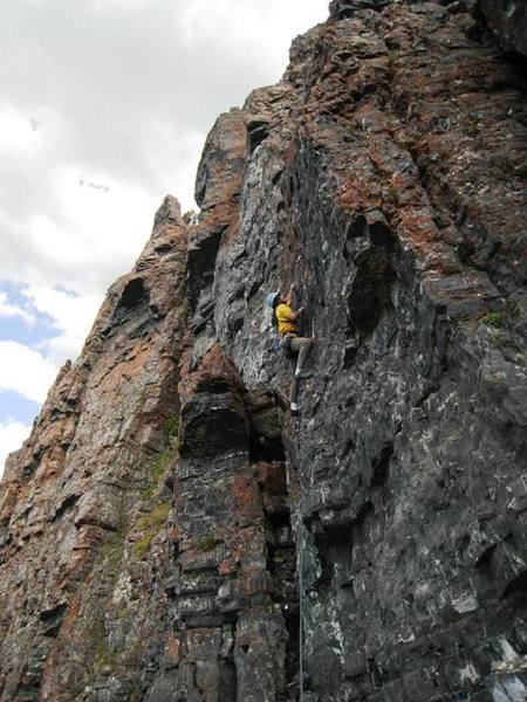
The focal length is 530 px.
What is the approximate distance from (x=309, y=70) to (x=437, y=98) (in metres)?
6.13

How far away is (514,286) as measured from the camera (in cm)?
743

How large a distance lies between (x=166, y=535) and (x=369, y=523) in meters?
11.5

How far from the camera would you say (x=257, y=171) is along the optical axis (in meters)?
24.2

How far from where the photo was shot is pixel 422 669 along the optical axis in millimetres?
6723

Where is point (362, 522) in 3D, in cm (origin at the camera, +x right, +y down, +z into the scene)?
(166, 288, 895)

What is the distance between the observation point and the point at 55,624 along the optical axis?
19625 millimetres

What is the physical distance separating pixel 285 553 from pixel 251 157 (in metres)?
19.6

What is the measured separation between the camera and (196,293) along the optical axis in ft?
92.9

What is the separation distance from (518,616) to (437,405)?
281 cm

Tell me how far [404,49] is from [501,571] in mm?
11654

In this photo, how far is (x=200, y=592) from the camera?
11883 mm

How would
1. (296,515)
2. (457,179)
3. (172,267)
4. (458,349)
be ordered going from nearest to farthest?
1. (458,349)
2. (457,179)
3. (296,515)
4. (172,267)

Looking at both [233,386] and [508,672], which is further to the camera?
[233,386]

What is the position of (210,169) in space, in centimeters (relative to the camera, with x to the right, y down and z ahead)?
(-307, -1050, 3078)

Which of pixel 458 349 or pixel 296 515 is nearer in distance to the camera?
pixel 458 349

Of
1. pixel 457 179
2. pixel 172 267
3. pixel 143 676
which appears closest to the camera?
pixel 457 179

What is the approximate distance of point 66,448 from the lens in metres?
30.8

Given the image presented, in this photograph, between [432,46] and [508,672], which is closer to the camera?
[508,672]

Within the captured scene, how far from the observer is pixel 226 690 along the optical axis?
10.2m

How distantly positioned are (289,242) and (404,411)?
8.39 m

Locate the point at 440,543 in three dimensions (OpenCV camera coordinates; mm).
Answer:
(2291, 2487, 6895)

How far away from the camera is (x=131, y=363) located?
99.1 feet
